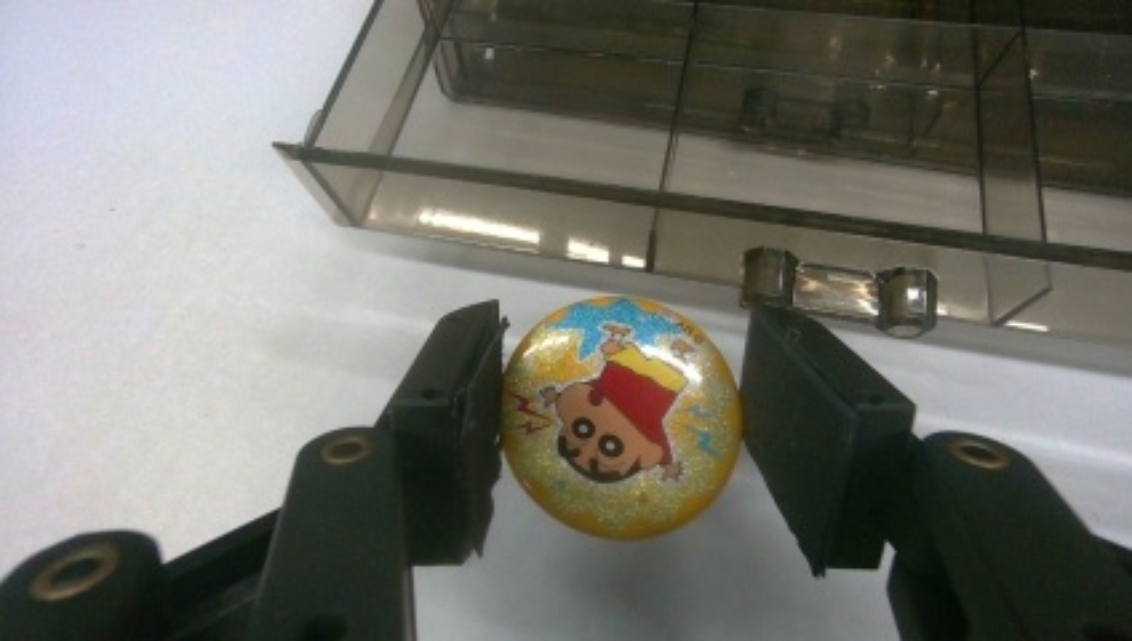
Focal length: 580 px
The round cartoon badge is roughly 1.4 inches across.
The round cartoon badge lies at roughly 3.3 inches from the camera.
